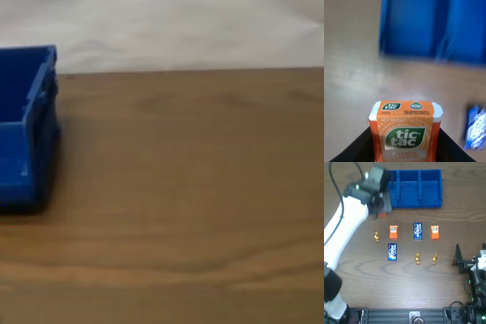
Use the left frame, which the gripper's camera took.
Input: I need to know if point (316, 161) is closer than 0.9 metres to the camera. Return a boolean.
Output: true
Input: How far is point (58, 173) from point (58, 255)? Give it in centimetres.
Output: 10.0 centimetres
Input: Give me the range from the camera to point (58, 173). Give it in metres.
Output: 0.430 metres
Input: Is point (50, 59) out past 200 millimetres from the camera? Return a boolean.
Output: true
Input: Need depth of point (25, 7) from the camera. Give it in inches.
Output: 20.4 inches
